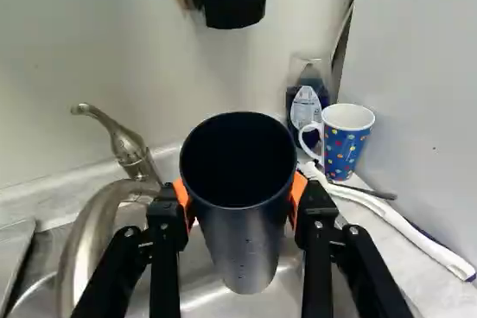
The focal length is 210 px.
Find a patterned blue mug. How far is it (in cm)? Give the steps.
Location: (346, 146)
Endpoints: (321, 112), (359, 156)
Apparent size = √((359 − 321)² + (156 − 112)²) = 58 px
Actual size ≈ 10.6 cm
Depth = focal length × actual size ÷ apparent size = 210 × 10.6 ÷ 58 = 38.4 cm
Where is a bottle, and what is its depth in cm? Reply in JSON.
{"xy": [308, 103], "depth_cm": 40.4}
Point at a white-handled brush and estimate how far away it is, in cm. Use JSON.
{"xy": [404, 229], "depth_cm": 31.8}
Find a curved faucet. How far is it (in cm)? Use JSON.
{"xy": [94, 235], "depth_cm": 17.4}
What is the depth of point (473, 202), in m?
0.247
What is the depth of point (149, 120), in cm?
41.1
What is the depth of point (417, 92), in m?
0.282
